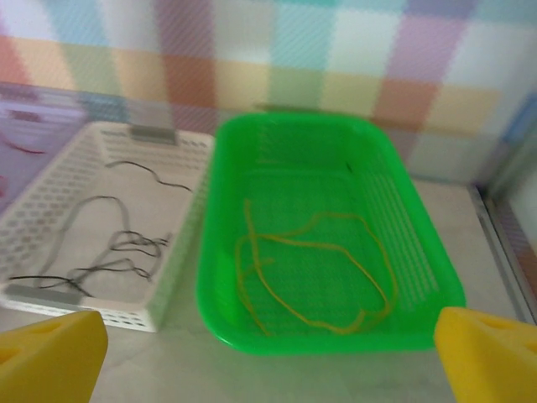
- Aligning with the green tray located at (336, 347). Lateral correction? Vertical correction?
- 6.0 cm to the right, 16.6 cm down
